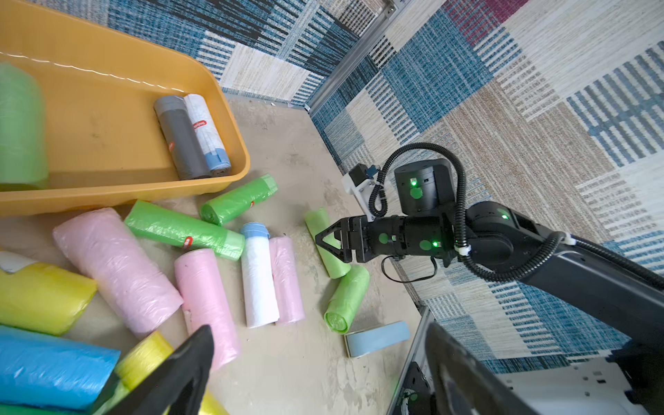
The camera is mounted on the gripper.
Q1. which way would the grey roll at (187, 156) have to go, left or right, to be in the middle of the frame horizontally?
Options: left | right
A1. right

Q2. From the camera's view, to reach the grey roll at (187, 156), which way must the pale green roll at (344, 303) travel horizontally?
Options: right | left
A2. left

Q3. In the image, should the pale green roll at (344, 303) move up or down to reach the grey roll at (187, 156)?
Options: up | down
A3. up

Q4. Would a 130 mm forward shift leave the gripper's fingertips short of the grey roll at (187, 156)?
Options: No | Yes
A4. Yes

